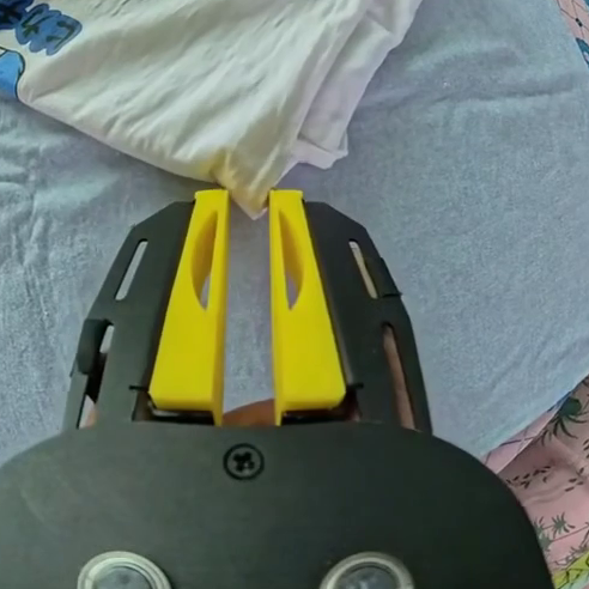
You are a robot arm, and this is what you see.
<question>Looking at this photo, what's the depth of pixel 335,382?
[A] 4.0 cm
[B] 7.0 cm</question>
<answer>B</answer>
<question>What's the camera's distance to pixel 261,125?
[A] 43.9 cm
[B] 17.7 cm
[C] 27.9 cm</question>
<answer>B</answer>
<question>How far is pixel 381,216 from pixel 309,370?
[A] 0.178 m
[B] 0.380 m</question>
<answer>A</answer>
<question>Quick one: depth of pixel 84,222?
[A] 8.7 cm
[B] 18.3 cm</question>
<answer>B</answer>
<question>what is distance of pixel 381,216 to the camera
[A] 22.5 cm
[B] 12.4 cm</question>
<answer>A</answer>
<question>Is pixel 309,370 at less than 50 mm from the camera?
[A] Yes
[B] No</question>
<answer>B</answer>
